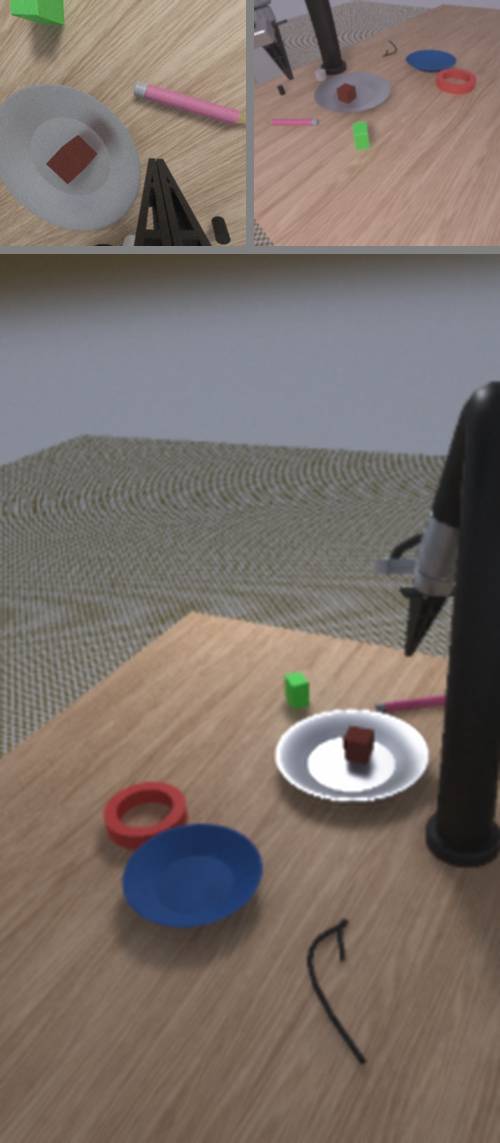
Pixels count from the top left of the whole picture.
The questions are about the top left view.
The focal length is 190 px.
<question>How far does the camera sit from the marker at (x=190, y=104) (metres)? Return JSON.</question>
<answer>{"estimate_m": 0.189}</answer>
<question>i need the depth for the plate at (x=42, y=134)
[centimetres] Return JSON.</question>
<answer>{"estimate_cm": 26.6}</answer>
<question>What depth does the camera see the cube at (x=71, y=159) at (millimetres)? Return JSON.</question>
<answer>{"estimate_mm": 219}</answer>
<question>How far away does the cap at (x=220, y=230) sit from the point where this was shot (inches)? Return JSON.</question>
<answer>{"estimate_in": 8.5}</answer>
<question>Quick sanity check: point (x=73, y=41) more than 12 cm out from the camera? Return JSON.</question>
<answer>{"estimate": true}</answer>
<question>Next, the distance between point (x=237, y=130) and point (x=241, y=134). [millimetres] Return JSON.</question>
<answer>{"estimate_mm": 7}</answer>
